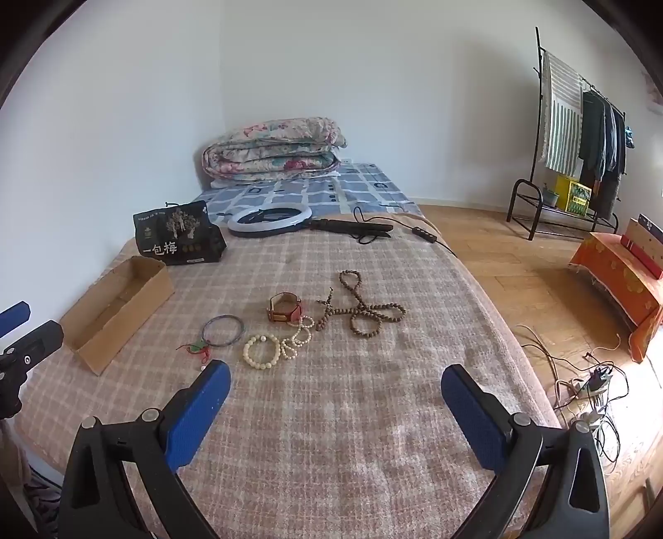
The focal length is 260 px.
> What depth does the camera see the surface at (281, 193) at?
roughly 1022 millimetres
> Please compare the surface at (408, 282) and the surface at (380, 318) and say which is nearer to the camera.
the surface at (380, 318)
> The surface at (297, 241) — depth?
roughly 604 millimetres
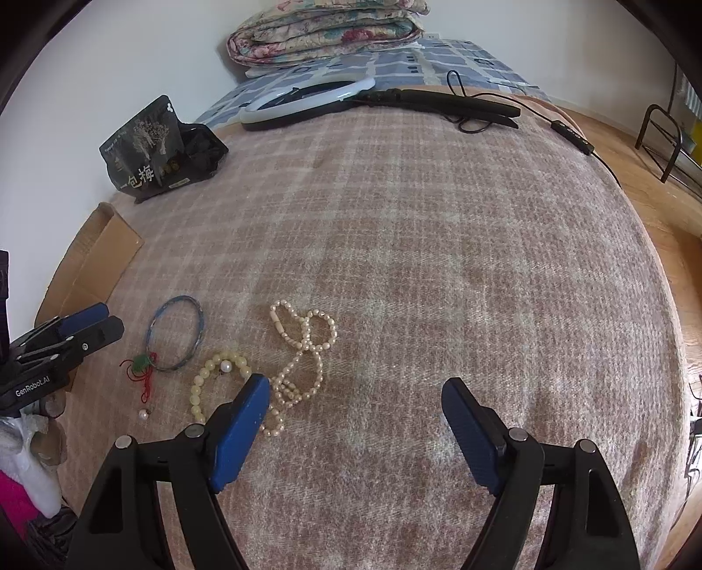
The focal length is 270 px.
> What depth does the camera see the surface at (399, 332) at?
roughly 157 millimetres
> Please compare the surface at (299, 155) and the surface at (505, 391) and say which is nearer to the camera.
the surface at (505, 391)
> The surface at (445, 360) — depth?
roughly 143 millimetres
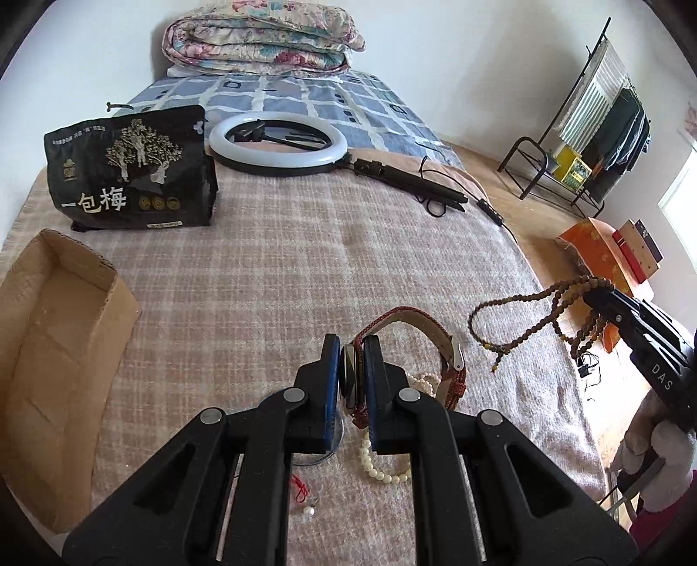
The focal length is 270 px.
> What depth does the camera see the surface at (362, 129) at?
roughly 605 millimetres
> Please compare the surface at (392, 358) and the surface at (129, 312) and say which is nearer to the camera.
the surface at (129, 312)
> The surface at (224, 122) — depth?
roughly 405 millimetres
